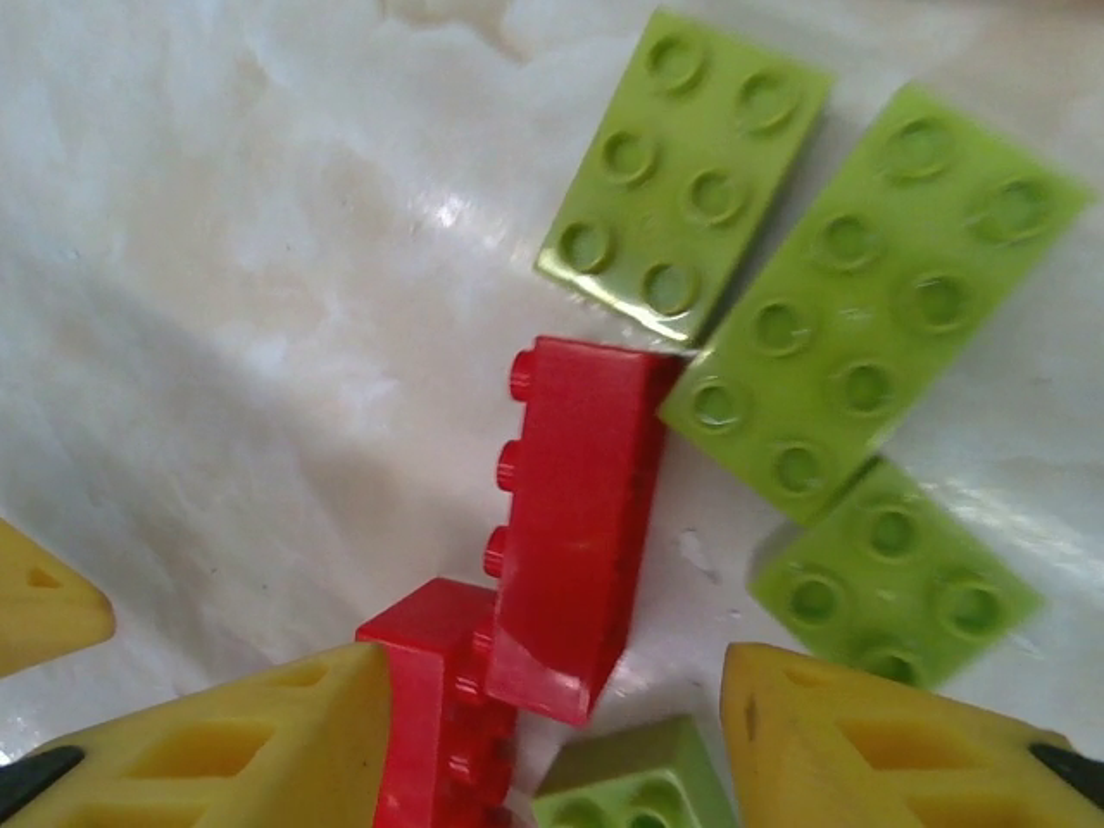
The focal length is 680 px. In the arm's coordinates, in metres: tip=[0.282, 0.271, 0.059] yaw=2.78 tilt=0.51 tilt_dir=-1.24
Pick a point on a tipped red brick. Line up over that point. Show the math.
Tipped red brick: at (578, 502)
Where the gripper would land: (594, 631)
Gap right in the picture ≈ -0.003 m
Gap up in the picture ≈ 0.021 m
Picture right, in the arm's axes = (cos(yaw), sin(yaw)) = (cos(2.78), sin(2.78)) = (-0.935, 0.354)
Picture up, in the arm's axes = (-sin(yaw), cos(yaw)) = (-0.354, -0.935)
Move = gap right × picture right + gap up × picture up = -0.003 × (-0.935, 0.354) + 0.021 × (-0.354, -0.935) = (-0.005, -0.021) m
Target = tip + move = (0.282, 0.271) + (-0.005, -0.021) = (0.277, 0.250) m
Length of the move = √((-0.005)² + (-0.021)²) = 0.022 m
Already lined up (within 0.02 m)? 0.022 ≥ 0.02, so no
